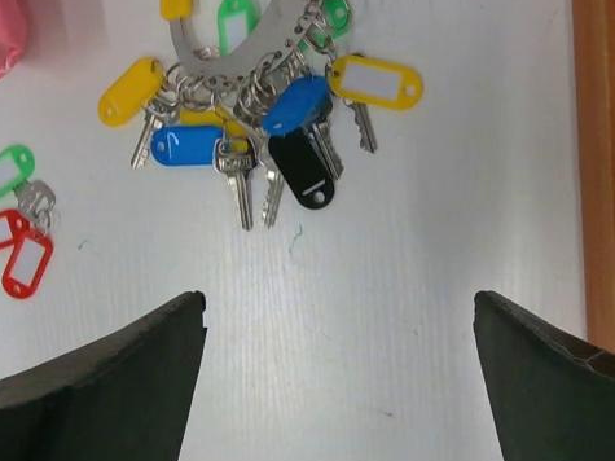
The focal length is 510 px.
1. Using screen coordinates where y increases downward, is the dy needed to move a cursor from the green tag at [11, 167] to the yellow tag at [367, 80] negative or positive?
Negative.
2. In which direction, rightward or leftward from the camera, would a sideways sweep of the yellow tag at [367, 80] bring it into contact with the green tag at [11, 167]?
Leftward.
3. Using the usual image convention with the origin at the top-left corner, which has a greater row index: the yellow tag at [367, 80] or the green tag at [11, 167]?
The green tag.
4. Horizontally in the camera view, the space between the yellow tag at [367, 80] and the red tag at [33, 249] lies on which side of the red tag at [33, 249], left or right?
Right.
